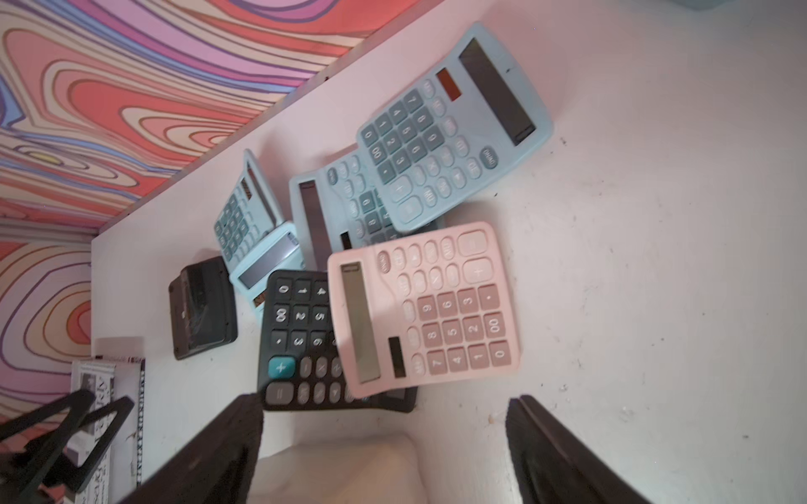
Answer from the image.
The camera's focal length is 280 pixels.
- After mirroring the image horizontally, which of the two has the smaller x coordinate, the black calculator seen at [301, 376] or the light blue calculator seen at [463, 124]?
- the light blue calculator
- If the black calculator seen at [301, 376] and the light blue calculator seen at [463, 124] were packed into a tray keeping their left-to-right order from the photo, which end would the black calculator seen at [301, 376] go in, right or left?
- left
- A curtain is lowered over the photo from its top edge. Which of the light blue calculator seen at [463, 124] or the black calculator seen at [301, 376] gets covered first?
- the light blue calculator
